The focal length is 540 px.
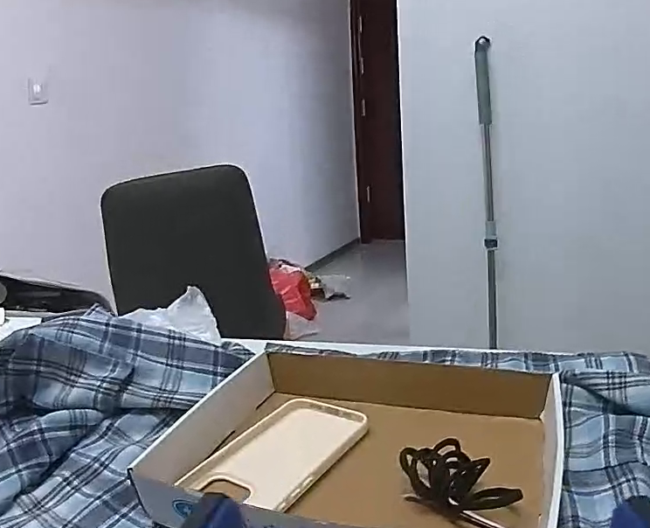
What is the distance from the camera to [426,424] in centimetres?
38.2

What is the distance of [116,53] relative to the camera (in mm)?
2059

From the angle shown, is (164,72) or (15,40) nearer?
(15,40)

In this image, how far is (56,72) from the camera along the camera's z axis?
178.8 cm

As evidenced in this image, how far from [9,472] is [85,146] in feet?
6.215

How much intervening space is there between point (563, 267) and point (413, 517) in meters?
1.209

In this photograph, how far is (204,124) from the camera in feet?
8.725

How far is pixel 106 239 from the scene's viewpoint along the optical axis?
1.180 meters

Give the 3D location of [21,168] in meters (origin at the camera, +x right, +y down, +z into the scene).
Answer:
(-1.098, -0.380, 1.696)

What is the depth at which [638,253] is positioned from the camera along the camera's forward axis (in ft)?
4.048

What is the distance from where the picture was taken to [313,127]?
12.132 ft

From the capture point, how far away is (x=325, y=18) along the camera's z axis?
147.13 inches

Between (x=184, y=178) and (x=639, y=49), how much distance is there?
1136mm

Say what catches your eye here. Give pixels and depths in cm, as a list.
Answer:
- dark chair [191, 247]: 118.9 cm
- cream phone case [293, 448]: 36.5 cm
- shallow cardboard box [551, 470]: 25.9 cm

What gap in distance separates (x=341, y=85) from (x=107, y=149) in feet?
7.900

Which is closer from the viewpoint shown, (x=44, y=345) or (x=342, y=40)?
(x=44, y=345)

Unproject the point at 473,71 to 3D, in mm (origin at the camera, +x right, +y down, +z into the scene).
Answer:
(373, -525, 1333)

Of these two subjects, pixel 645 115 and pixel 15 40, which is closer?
pixel 645 115
